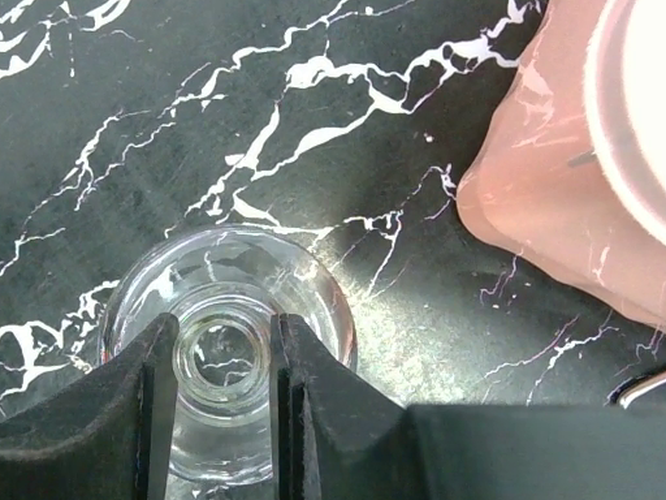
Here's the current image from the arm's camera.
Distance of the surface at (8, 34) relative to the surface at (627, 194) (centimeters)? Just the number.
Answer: 23.3
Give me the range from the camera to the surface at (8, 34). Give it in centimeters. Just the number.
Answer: 22.0
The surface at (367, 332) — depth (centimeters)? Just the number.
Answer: 23.5
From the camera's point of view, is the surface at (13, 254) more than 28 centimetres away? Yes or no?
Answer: No
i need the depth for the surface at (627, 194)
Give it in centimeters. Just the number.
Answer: 10.6
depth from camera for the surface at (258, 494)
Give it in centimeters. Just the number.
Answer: 22.1
